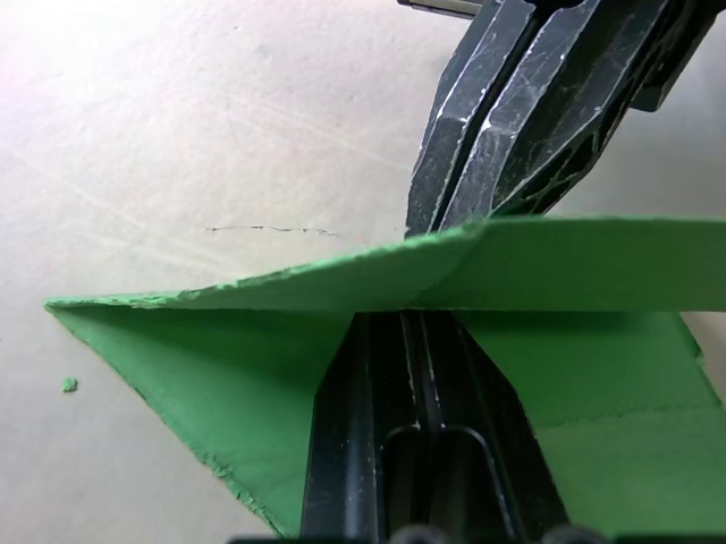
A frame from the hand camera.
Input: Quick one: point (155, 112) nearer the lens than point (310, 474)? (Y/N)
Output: N
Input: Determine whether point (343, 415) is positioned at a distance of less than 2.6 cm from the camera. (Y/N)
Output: N
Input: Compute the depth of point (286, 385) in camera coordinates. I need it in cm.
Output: Point (286, 385) sits about 8.9 cm away.
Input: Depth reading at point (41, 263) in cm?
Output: About 10.4 cm from the camera.
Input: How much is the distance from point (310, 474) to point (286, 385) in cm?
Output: approx 3.4 cm
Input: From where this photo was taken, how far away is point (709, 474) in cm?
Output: It's 9.4 cm away.
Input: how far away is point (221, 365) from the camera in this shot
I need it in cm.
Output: Roughly 9.1 cm from the viewpoint.
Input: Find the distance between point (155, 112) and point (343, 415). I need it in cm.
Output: That's roughly 11.4 cm.
